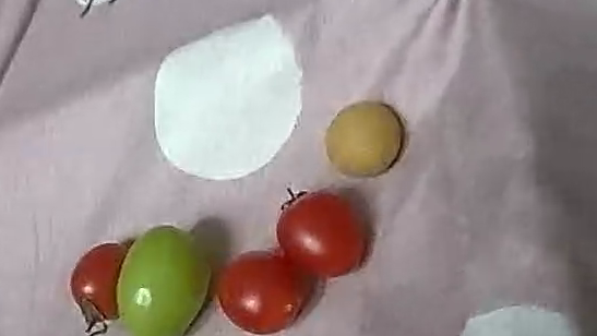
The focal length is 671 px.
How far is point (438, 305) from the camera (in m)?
0.202
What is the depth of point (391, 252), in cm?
22.2
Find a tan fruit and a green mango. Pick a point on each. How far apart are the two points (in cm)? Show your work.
Tan fruit: at (363, 139), depth ≈ 22.8 cm
Green mango: at (163, 284), depth ≈ 24.0 cm
Difference across the image ≈ 8.7 cm
Depth difference = 24.0 - 22.8 = 1.2 cm
Total distance = sqrt(difference across the image^2 + depth difference^2) = sqrt(8.7^2 + 1.2^2) = 8.8 cm
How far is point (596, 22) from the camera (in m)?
0.200
